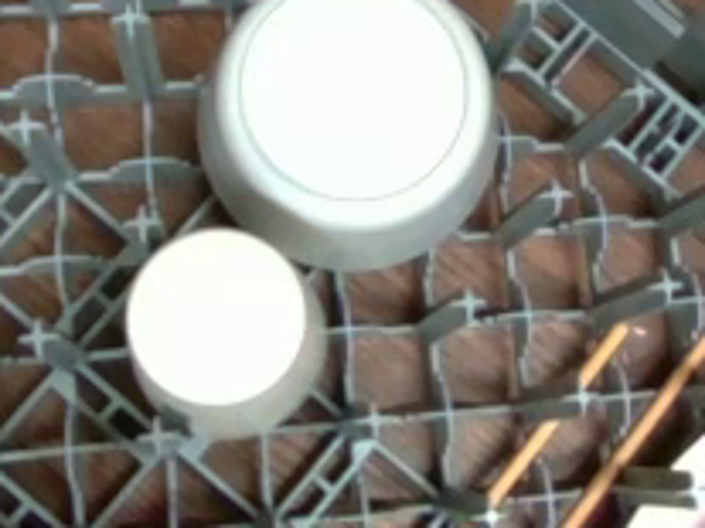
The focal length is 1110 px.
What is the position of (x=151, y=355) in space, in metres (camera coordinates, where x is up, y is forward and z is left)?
(-0.029, 0.358, 0.064)

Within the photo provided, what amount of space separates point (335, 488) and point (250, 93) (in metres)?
0.166

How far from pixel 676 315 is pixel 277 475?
18.6 centimetres

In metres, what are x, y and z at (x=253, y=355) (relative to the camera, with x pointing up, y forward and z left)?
(-0.030, 0.359, 0.032)

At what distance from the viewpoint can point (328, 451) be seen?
456 mm

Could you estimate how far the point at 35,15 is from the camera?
47.9 cm

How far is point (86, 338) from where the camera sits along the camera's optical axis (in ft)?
1.496

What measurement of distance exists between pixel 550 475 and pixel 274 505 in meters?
0.115

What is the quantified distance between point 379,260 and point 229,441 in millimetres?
100

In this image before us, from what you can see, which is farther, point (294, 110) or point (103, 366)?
point (103, 366)

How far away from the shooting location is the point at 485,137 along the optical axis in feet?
1.318

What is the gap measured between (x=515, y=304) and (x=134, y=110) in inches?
7.23

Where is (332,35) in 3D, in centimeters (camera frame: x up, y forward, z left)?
(8.2, 39.8, 0.7)

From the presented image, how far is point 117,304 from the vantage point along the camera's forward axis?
0.459 metres

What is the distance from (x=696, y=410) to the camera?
46.4 centimetres

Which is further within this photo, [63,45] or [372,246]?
[63,45]

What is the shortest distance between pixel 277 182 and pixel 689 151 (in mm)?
208

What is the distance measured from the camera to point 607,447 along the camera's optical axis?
46.6 cm

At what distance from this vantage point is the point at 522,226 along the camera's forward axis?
0.472 metres

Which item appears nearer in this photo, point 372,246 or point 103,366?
point 372,246

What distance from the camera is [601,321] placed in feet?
1.553
